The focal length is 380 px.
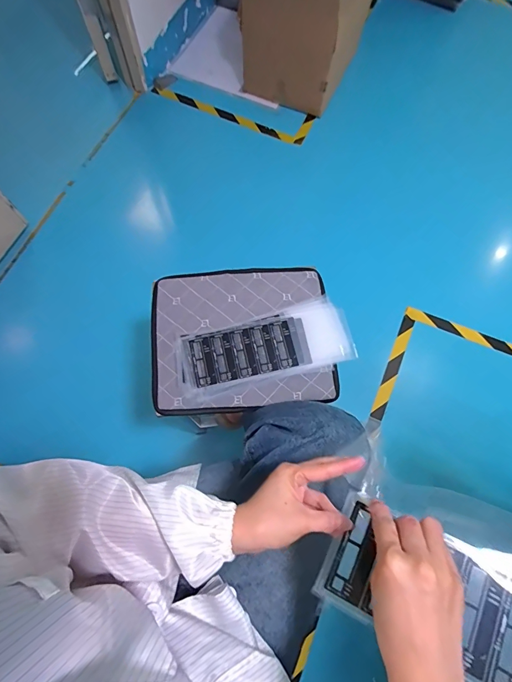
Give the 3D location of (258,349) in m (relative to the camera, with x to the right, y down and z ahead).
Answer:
(0.004, 0.015, 0.664)

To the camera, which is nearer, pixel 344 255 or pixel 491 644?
pixel 491 644

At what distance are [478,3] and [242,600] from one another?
2.346m

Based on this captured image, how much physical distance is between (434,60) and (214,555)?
89.95 inches

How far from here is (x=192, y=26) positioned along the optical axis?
163.7 centimetres

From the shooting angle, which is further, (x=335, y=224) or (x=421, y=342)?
(x=335, y=224)

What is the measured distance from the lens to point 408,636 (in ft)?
0.870

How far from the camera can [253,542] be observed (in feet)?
1.177

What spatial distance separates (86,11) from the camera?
1305mm

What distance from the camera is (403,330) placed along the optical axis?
1.182m

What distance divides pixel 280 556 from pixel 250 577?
1.60 inches

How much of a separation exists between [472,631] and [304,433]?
0.244 m

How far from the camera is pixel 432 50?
5.780 feet

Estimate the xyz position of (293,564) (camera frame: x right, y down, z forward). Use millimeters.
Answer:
(44, 262, 441)

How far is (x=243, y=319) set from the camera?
2.339 ft

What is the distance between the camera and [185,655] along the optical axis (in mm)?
365

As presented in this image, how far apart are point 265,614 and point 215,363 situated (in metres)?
0.366

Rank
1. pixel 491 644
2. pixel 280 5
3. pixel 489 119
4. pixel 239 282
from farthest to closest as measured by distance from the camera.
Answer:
pixel 489 119 > pixel 280 5 > pixel 239 282 > pixel 491 644

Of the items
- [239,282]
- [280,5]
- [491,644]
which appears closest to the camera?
[491,644]

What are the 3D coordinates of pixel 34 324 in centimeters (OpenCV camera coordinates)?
(-92.7, -7.1, 157.4)

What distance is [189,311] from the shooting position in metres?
0.713

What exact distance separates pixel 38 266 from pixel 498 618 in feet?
5.276

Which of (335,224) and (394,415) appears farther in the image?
(335,224)
